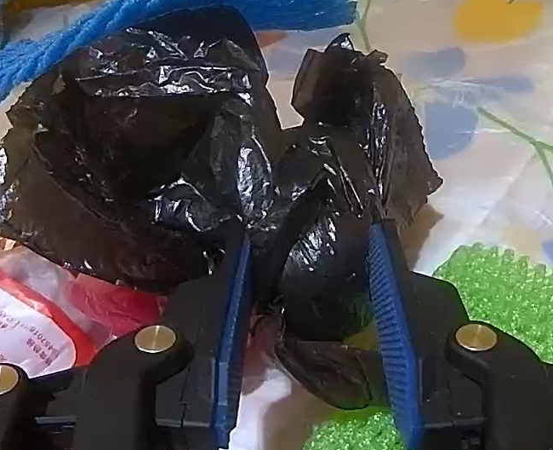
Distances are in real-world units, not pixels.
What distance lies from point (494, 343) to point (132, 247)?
8.6 cm

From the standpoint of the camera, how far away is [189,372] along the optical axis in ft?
0.26

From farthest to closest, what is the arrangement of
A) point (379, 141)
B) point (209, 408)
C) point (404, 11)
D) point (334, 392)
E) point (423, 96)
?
point (404, 11) > point (423, 96) > point (379, 141) > point (334, 392) > point (209, 408)

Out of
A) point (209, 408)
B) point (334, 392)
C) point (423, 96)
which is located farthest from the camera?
point (423, 96)

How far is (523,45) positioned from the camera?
0.28 meters

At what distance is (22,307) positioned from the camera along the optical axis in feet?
0.54

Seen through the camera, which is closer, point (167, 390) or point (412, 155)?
point (167, 390)

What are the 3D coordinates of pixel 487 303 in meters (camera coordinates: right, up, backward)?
(0.064, -0.026, -0.152)

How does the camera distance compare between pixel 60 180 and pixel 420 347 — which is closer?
pixel 420 347

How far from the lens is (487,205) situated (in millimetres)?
212

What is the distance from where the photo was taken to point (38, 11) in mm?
418

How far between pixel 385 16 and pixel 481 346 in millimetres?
305

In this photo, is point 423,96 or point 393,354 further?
point 423,96

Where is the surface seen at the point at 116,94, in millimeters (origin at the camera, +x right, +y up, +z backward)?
(-40, 31, -123)

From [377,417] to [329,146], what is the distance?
0.238ft

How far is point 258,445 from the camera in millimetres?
158

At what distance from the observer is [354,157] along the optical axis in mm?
134

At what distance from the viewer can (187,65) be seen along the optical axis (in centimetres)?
12.7

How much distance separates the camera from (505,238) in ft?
0.65

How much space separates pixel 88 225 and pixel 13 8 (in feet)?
1.34

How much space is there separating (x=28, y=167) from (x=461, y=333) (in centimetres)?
10.5

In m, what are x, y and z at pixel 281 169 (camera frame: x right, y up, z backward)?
(0.001, 0.013, -0.123)
